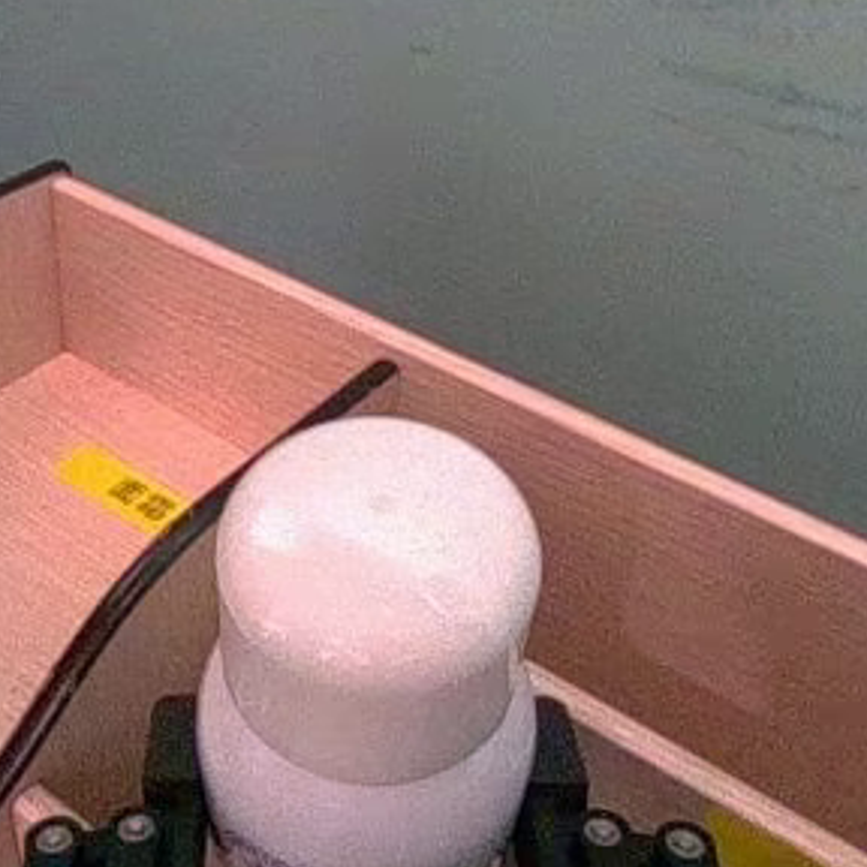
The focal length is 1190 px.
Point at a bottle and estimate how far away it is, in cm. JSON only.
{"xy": [362, 693], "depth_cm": 11.9}
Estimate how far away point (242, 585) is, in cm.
12.3
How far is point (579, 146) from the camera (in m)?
0.345
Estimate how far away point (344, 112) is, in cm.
39.2
